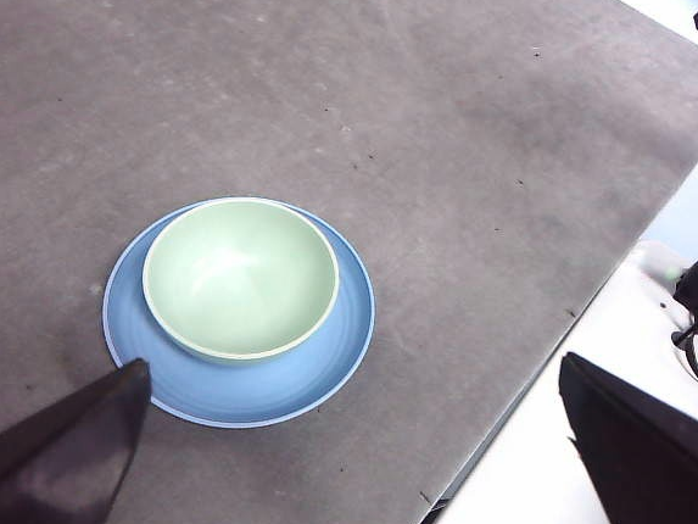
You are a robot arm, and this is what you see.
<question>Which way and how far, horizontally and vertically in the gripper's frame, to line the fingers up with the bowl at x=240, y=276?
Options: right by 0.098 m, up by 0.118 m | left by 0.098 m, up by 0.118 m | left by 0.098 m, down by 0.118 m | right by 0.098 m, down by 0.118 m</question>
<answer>left by 0.098 m, down by 0.118 m</answer>
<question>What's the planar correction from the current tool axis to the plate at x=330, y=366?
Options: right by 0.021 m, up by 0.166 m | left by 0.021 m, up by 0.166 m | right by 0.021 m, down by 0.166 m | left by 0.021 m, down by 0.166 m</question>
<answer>left by 0.021 m, down by 0.166 m</answer>
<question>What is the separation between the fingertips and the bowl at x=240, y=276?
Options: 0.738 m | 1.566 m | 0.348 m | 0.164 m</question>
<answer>0.348 m</answer>
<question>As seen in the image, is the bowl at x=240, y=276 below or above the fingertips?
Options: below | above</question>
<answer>above</answer>
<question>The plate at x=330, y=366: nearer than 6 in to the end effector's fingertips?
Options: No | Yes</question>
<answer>No</answer>
